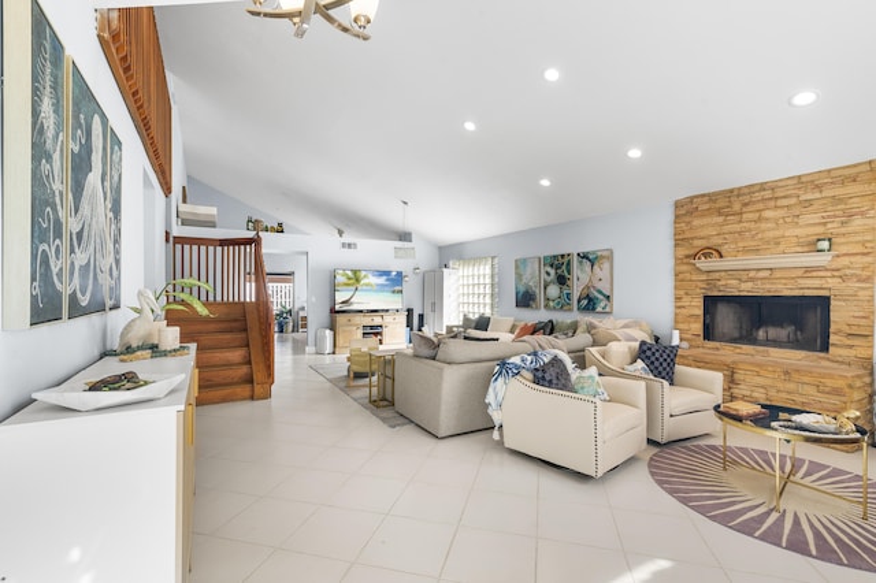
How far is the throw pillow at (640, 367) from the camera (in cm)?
417.6
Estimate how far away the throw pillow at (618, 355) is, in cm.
446.5
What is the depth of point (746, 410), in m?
3.10
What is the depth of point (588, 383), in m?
3.54
